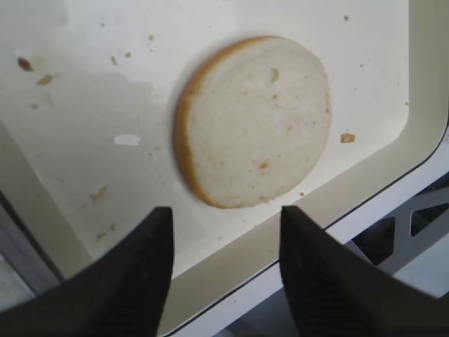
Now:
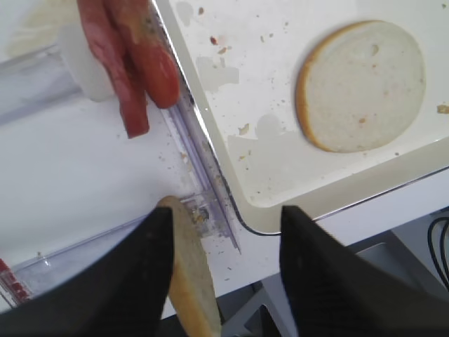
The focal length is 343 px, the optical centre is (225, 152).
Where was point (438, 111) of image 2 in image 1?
[342, 141]
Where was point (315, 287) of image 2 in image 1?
on the gripper
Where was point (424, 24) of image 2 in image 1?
[328, 42]
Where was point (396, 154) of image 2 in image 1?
[301, 195]
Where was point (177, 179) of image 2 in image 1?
out of view
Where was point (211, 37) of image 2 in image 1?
[20, 59]
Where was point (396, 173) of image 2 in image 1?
hidden
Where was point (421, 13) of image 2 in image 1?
[325, 28]
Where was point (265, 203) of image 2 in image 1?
hidden
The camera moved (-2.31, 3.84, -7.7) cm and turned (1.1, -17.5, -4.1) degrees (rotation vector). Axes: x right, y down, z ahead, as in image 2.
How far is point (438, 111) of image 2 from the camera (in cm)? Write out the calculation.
Match in image 1: (342, 141)
Lens distortion: small
Without the rotation = (342, 141) rotated by (-1.1, 17.5, 4.1) degrees = (478, 160)
Parallax in y = 160 − 111 = 49 px
Pixels from centre = 160 − 152 = 8 px
Depth = (focal length × move down − pixels from centre × move ahead) / parallax = (343 × 3.84 − 8 × (-7.7)) / 49 = (1317.12 − (-61.6)) / 49 = 1378.72 / 49 = 28.1 cm
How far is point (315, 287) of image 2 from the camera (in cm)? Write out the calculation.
Match in image 1: it moves with the camera, so can't triangulate
Depth ≈ 8.2 cm
